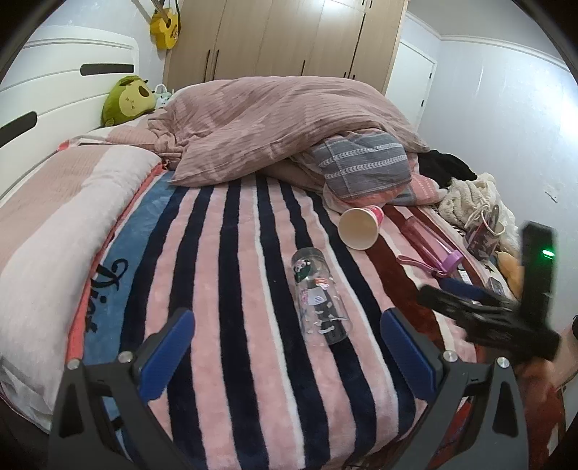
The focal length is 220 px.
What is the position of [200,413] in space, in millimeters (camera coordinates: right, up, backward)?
(-90, -175, -167)

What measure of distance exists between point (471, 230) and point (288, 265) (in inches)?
25.09

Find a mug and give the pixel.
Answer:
[482,236]

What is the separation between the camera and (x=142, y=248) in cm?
31.2

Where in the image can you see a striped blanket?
[231,275]

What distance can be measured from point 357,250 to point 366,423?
31.3 centimetres

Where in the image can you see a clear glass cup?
(320, 295)

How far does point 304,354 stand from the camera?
0.825 ft

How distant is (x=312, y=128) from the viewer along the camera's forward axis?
51.1 cm

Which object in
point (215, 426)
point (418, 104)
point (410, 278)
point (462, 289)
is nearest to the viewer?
point (215, 426)

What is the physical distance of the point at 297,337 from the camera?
267 mm

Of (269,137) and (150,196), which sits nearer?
(150,196)

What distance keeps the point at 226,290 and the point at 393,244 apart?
371 millimetres

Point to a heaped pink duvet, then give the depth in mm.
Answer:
[281,119], 525 mm

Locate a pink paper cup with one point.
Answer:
[361,228]

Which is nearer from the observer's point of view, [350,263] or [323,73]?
[350,263]

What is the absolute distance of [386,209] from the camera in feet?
2.003

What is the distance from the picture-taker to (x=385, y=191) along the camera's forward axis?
50.6 cm

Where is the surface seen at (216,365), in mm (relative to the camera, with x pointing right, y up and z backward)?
(-80, -135, -212)

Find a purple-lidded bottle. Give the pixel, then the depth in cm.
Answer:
[430,246], 45.6 cm

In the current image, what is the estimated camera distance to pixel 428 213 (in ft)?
2.231

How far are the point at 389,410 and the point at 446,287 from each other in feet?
0.580

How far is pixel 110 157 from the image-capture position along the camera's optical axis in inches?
14.95
